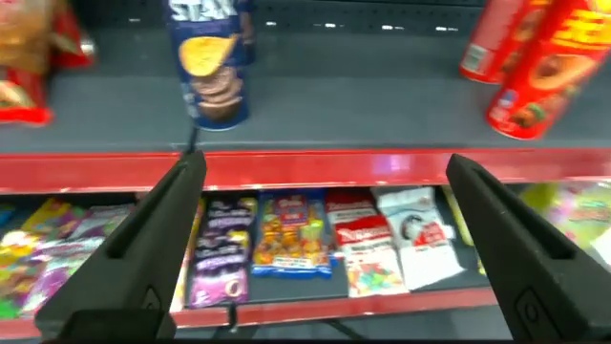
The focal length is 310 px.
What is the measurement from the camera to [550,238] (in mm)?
84

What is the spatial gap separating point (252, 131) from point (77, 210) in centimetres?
65.5

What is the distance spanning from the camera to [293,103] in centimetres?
37.4

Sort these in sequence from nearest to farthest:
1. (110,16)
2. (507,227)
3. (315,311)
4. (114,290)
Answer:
(114,290), (507,227), (110,16), (315,311)

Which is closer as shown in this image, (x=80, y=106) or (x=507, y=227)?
(x=507, y=227)

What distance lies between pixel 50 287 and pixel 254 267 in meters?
0.430

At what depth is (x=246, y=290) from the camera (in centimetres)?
62.4

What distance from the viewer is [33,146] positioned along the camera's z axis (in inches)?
11.72

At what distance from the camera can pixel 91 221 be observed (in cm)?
72.1

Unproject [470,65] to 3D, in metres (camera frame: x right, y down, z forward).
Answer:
(0.237, -0.160, 0.448)

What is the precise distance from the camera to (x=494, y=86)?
43.9 cm

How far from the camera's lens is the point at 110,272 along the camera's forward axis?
0.241ft

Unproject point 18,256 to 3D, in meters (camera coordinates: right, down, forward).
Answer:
(-0.640, 0.178, 0.687)

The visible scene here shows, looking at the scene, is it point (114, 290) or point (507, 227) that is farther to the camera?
point (507, 227)

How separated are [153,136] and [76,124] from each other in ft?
0.289

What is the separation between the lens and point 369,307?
652mm

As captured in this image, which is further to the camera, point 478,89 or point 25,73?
point 478,89

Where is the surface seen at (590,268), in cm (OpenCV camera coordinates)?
(6.9, 2.2, 7.5)

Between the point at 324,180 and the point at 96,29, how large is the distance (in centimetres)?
46.4

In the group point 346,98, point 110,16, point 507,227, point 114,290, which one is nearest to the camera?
point 114,290

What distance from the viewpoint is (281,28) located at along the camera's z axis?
536 mm

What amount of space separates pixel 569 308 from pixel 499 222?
0.030 meters

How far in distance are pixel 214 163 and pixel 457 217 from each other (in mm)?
688
